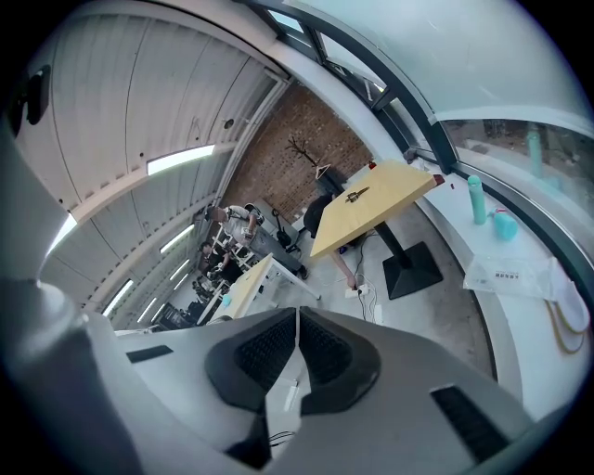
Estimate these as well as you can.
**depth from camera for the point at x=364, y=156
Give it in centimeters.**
249.9 centimeters.

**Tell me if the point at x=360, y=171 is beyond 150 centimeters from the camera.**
Yep.

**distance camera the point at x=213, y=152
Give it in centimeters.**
238.3 centimeters.

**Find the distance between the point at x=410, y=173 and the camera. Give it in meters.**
0.469 meters.

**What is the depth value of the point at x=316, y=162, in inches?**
112.7 inches.

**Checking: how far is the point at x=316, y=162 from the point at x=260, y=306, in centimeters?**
317.4 centimeters.

